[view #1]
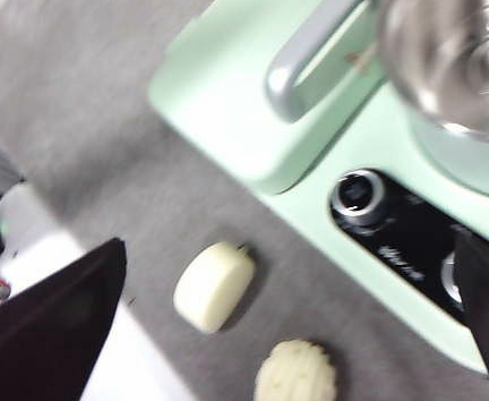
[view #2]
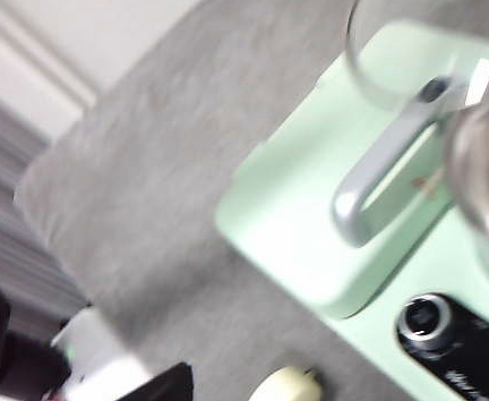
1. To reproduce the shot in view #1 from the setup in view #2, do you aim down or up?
down
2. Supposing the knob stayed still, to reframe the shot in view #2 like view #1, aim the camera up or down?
down
